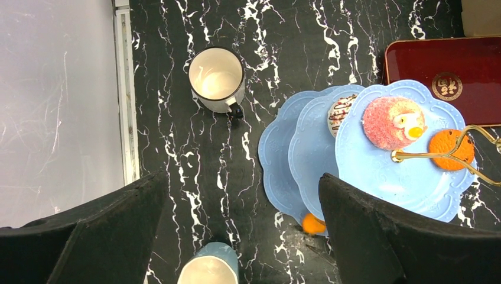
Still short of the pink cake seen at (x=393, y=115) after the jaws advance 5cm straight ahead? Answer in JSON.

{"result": true}

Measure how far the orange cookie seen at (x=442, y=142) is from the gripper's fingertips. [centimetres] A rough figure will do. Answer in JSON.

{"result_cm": 24}

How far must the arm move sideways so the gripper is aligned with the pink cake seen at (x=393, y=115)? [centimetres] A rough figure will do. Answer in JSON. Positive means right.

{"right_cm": 14}

